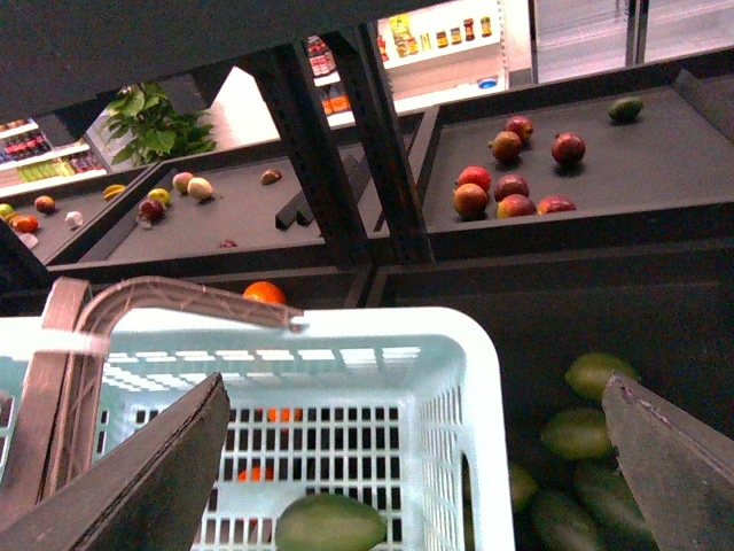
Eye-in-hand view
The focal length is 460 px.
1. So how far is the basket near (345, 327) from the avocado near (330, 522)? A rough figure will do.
about 22cm
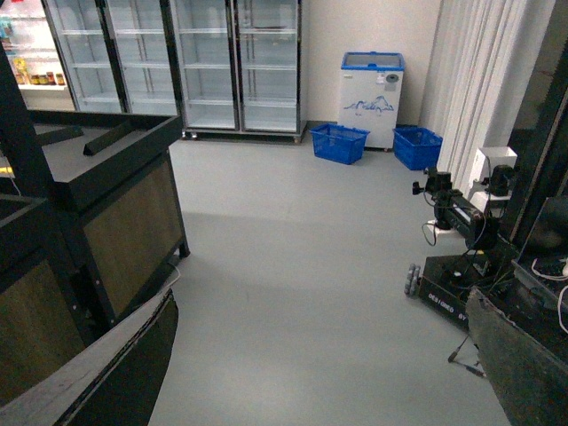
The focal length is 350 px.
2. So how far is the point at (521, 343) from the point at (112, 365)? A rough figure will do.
about 9cm
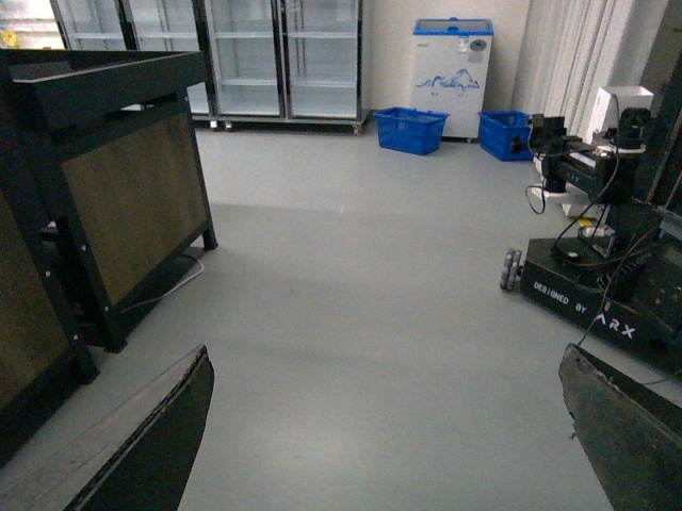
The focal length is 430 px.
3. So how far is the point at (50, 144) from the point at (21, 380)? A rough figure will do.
about 50cm
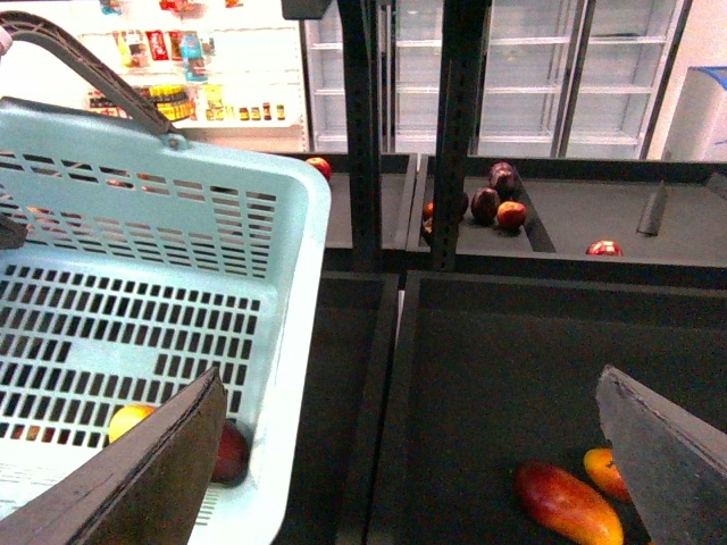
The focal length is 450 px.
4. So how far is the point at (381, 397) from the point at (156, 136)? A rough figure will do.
about 40cm
